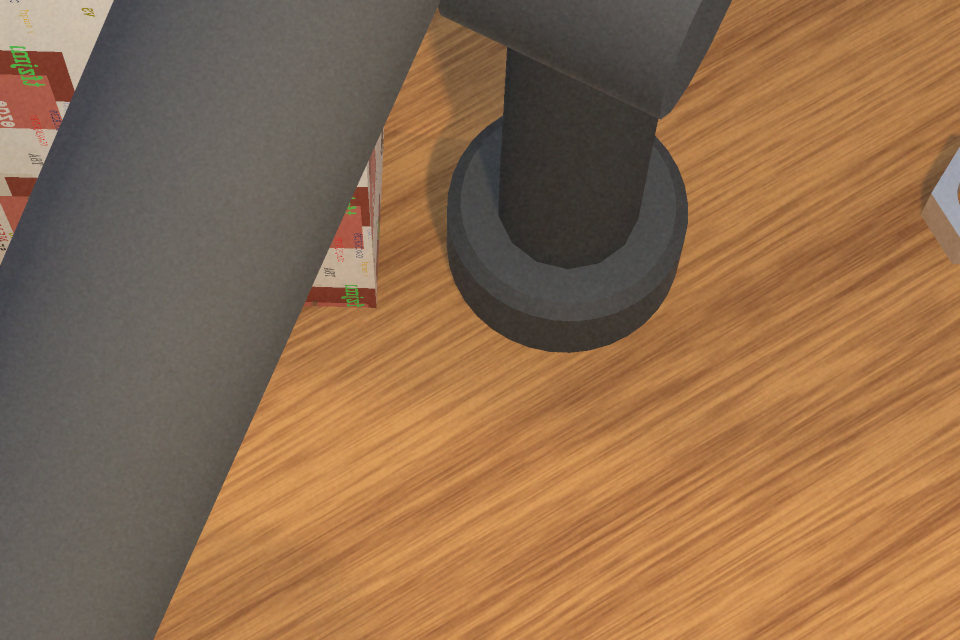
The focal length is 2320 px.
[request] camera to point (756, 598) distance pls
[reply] Roughly 0.682 meters from the viewpoint.
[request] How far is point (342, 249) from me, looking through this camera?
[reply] 0.668 meters from the camera.
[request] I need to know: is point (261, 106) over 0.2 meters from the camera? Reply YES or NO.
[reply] YES.
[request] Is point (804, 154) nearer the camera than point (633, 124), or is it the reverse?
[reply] Point (633, 124) is closer to the camera.
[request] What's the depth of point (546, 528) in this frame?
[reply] That's 0.688 meters.
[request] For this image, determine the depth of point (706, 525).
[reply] Depth: 0.689 meters.
